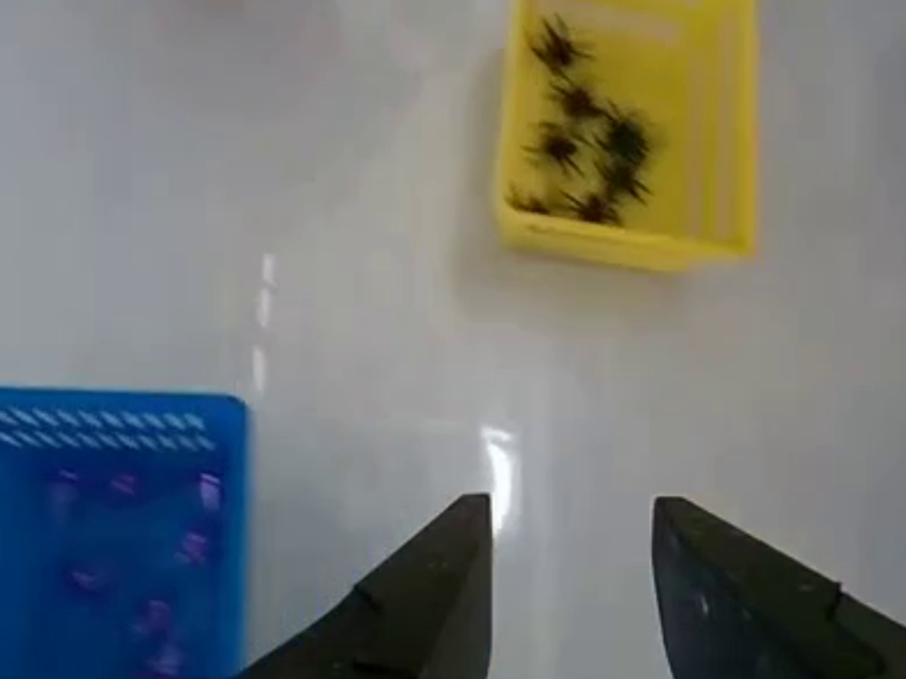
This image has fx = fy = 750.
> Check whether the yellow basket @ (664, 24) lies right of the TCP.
Yes.
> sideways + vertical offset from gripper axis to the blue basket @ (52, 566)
Left: 19cm, then down: 10cm.
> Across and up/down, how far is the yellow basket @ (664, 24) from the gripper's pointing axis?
Right: 7cm, then up: 10cm.
